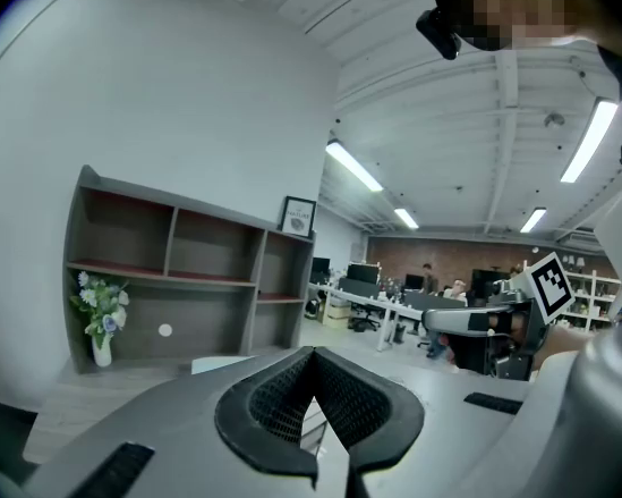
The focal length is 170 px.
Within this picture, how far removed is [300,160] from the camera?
0.885m

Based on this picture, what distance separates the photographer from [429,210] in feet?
11.421

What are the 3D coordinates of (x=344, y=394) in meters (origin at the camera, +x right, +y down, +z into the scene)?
(0.018, 0.074, 0.069)

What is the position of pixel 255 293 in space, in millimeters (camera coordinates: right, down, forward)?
(-207, 164, 606)

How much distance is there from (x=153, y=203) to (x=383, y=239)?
5612mm

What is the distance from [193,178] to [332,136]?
2.152 meters

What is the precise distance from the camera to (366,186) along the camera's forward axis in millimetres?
3201

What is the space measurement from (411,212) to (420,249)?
1.284 m

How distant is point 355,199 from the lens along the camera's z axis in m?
3.793

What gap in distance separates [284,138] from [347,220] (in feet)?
14.162

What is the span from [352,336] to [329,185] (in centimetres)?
293.4

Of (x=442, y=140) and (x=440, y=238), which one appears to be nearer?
(x=442, y=140)

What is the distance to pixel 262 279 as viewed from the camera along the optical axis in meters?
0.764

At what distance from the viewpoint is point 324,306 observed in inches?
129.07

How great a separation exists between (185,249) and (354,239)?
502.3 cm

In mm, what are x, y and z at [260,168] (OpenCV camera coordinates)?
(-229, -367, 728)

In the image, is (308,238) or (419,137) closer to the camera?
(308,238)

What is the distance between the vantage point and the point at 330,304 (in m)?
3.226

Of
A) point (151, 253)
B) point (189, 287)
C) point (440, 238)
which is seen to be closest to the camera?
point (151, 253)

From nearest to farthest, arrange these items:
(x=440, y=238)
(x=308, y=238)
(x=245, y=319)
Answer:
(x=245, y=319)
(x=308, y=238)
(x=440, y=238)

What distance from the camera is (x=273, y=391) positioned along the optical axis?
0.063 m

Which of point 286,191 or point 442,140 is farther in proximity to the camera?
point 442,140

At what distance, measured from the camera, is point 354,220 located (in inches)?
185.17
